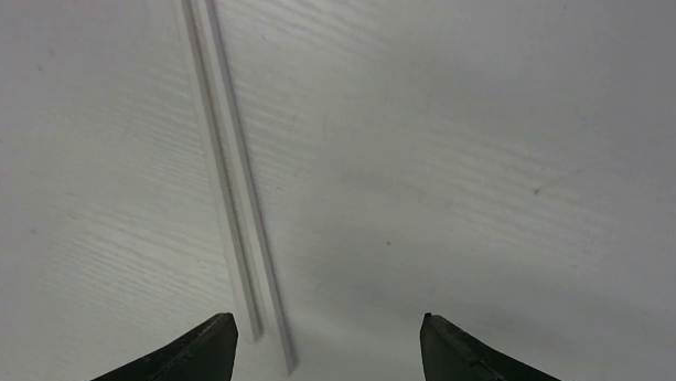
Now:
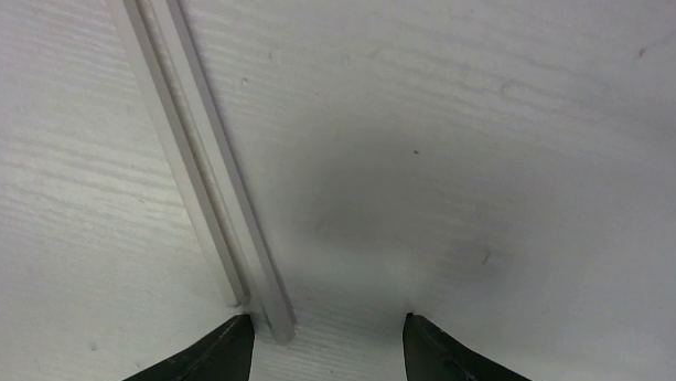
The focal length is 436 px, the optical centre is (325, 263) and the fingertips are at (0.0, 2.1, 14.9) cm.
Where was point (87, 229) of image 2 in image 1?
[156, 277]
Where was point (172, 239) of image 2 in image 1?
[214, 289]
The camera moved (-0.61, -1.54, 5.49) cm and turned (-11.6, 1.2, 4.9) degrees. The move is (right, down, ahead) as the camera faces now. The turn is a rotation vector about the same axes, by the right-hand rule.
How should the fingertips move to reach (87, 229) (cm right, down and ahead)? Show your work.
In image 1: (156, 277)
Lens distortion: small
With the camera's turn undone = (156, 277) rotated by (11.6, -1.2, -4.9) degrees = (142, 203)
Shift in x = 142 - 87 = 55 px
Pixels from centre = 142 - 325 = -183 px
Depth = (focal length * move right - pixels from centre * move ahead) / shift = (436 * (-0.61) - (-183) * 5.49) / 55 = (-265.96 - (-1004.67)) / 55 = 738.71 / 55 = 13.4 cm
Right of the camera = (x - centre x) * depth / focal length = (87 - 325) * 13.4 / 436 = -7.3 cm
Down from the camera = (y - centre y) * depth / focal length = (229 - 263) * 13.4 / 436 = -1.0 cm
Offset = (right, down, depth) - fingertips = (-7.3, -1.0, 13.4) - (0.0, 2.1, 14.9) = (-7.3, -3.1, -1.5) cm
Is that point where the fingertips would close? no
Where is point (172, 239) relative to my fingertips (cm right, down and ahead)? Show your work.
In image 1: (214, 289)
Lens distortion: small
With the camera's turn undone = (214, 289) rotated by (11.6, -1.2, -4.9) degrees = (202, 210)
Shift in x = 202 - 172 = 30 px
Pixels from centre = 202 - 325 = -123 px
Depth = (focal length * move right - pixels from centre * move ahead) / shift = (436 * (-0.61) - (-123) * 5.49) / 30 = (-265.96 - (-675.27)) / 30 = 409.31 / 30 = 13.6 cm
Right of the camera = (x - centre x) * depth / focal length = (172 - 325) * 13.6 / 436 = -4.8 cm
Down from the camera = (y - centre y) * depth / focal length = (239 - 263) * 13.6 / 436 = -0.7 cm
Offset = (right, down, depth) - fingertips = (-4.8, -0.7, 13.6) - (0.0, 2.1, 14.9) = (-4.8, -2.8, -1.3) cm
Is that point where the fingertips would close? no
